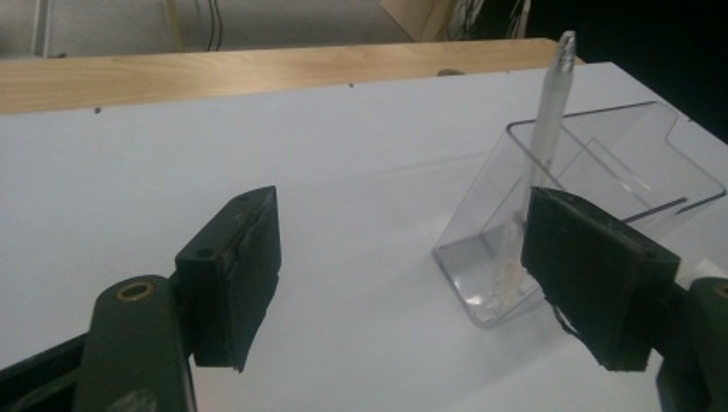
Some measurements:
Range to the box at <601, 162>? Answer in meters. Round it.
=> 0.22m
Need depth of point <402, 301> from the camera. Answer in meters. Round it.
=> 0.21m
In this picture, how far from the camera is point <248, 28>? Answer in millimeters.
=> 1619mm
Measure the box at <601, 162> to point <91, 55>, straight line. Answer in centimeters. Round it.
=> 171cm
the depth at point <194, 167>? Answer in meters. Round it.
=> 0.25m
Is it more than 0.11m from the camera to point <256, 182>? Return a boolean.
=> True
